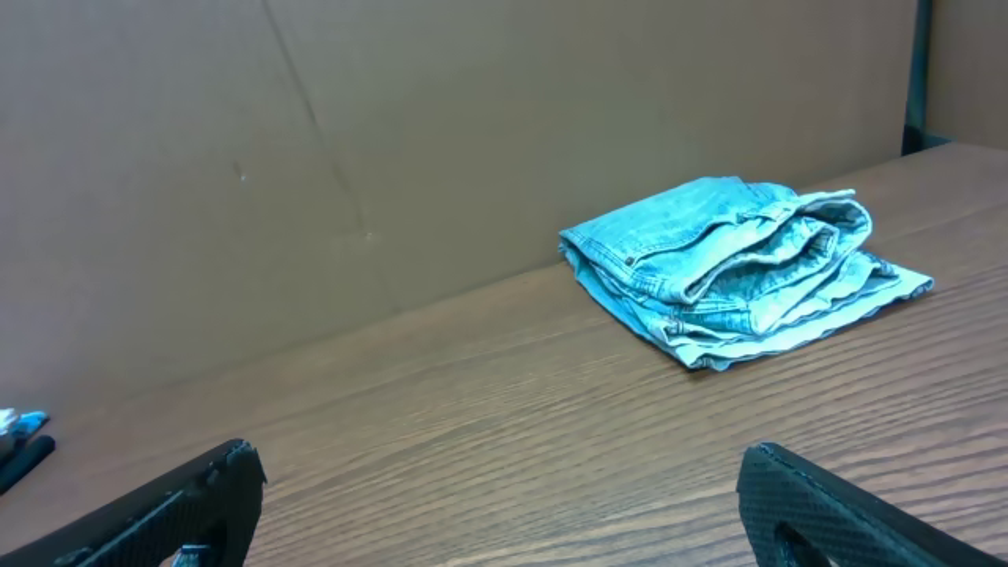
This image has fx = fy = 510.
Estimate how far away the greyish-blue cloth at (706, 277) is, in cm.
41.7
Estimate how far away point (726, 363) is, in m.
0.370
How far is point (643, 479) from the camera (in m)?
0.312
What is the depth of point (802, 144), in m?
0.605
